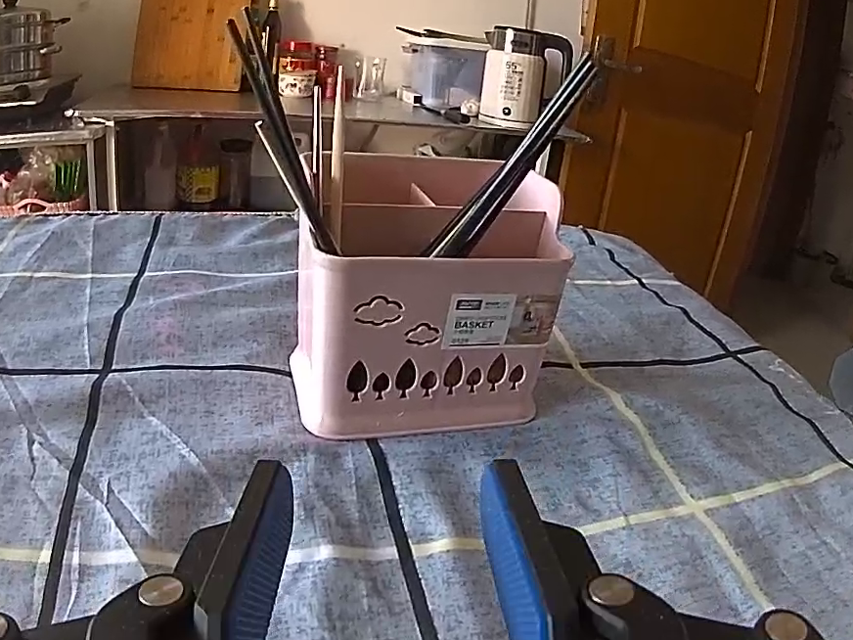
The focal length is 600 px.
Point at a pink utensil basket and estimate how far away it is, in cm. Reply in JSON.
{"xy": [411, 343], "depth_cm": 32.5}
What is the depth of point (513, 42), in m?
1.265
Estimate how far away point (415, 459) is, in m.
0.322
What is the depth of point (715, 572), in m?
0.257
